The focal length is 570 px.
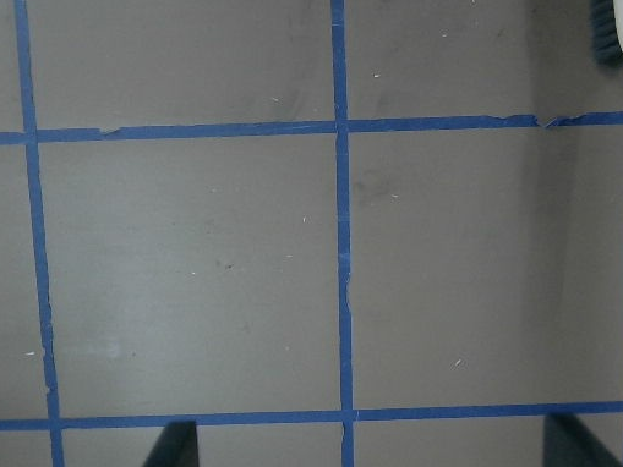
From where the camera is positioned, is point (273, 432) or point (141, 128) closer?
point (141, 128)

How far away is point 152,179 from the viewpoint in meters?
0.451

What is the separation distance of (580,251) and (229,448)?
0.333 metres

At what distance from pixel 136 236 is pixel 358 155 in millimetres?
188

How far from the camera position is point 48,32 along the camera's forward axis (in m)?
0.436

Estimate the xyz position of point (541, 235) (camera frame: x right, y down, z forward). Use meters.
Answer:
(0.184, 0.001, 0.452)

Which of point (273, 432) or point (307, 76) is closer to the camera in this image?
point (307, 76)

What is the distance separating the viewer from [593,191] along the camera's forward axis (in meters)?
0.446

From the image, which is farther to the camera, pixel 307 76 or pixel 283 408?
pixel 283 408

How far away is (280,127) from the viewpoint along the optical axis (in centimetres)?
44.3

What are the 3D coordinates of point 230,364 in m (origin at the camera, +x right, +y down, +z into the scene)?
(-0.067, 0.109, 0.472)

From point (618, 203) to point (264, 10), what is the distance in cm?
31.6

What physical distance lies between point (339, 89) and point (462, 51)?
0.098 metres

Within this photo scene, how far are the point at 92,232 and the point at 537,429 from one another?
0.402m

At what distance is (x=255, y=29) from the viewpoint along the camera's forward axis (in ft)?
1.420

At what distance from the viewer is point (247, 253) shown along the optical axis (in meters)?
0.458

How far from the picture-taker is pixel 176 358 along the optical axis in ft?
1.550

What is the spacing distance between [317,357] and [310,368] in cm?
1.1

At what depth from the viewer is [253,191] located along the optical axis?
0.451 metres

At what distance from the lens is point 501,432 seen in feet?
1.564

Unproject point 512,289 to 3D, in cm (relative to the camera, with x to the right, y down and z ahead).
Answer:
(16.3, 4.5, 45.9)
